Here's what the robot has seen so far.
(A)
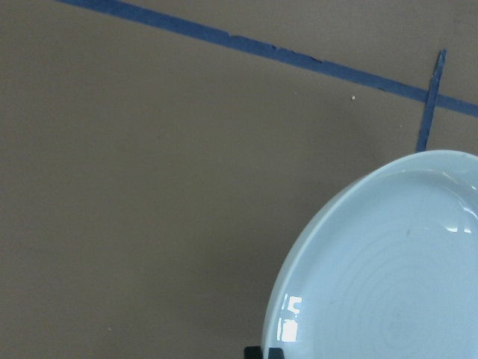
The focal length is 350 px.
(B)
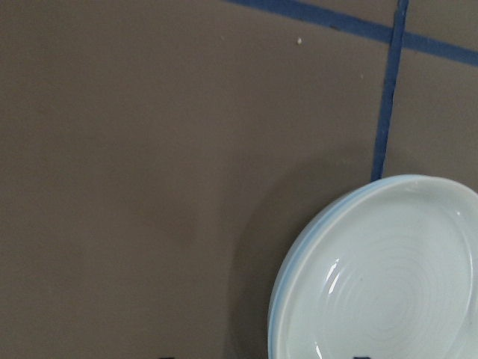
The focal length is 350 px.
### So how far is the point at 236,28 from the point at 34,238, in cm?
15.2

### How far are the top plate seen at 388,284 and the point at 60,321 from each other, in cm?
20.8

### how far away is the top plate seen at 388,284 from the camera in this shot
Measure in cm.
24.6

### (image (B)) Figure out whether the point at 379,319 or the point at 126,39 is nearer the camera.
point at 126,39

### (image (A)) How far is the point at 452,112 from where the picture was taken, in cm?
28.6

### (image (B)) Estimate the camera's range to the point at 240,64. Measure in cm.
19.7

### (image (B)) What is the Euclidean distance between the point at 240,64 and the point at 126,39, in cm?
6.1

